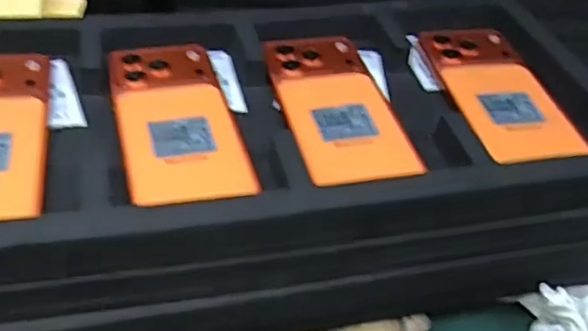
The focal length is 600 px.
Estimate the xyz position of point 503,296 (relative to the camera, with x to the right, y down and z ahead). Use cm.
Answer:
(16.0, 10.1, 47.1)

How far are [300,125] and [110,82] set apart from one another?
13.6 centimetres

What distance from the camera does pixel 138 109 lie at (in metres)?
0.40

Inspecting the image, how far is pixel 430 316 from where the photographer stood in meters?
0.45

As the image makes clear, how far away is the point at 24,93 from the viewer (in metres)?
0.39

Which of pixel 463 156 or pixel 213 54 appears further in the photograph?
pixel 213 54

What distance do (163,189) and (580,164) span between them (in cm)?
26.1

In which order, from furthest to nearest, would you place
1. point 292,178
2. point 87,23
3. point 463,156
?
point 87,23 > point 463,156 > point 292,178

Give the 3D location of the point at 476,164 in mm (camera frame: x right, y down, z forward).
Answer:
(115, -1, 388)

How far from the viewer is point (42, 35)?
422 millimetres

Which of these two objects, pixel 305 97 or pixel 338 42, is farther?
pixel 338 42

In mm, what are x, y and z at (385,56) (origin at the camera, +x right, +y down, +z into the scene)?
(72, -87, 482)

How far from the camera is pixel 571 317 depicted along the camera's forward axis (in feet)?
1.47

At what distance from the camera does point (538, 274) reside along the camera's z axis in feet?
1.48

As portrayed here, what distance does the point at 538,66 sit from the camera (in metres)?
0.47

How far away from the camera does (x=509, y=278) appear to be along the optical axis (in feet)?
1.48

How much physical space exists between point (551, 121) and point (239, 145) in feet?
0.73

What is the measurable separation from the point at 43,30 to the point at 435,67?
291 mm

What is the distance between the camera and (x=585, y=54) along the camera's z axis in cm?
67.5

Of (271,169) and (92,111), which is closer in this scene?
(271,169)

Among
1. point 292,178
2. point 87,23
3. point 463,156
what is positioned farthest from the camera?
point 87,23

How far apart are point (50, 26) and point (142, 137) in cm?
12.7

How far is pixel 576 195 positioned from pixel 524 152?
41 mm
